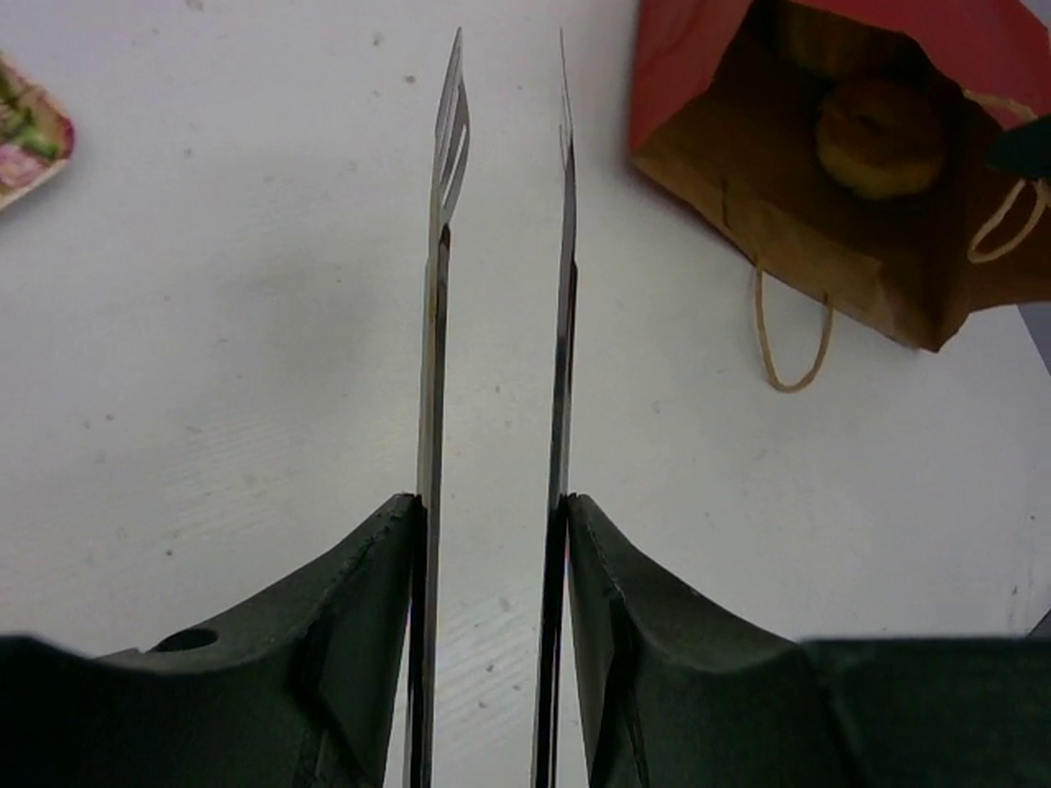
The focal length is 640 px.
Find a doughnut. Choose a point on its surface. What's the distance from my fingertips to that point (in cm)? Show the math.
Where the fingertips would meet: pixel (500, 505), depth ≈ 14.8 cm
Doughnut: pixel (881, 138), depth ≈ 48.5 cm
Ahead = object depth − fingertip depth = 48.5 − 14.8 = 33.7 cm
Right of the fingertips ≈ 27.2 cm
Down from the fingertips ≈ -22.4 cm
Distance = √(ahead² + right² + down²) = √(33.7² + 27.2² + (-22.4)²) = 48.8 cm
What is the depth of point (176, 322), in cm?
26.9
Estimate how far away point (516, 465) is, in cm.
32.4
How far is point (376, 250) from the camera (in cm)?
31.9
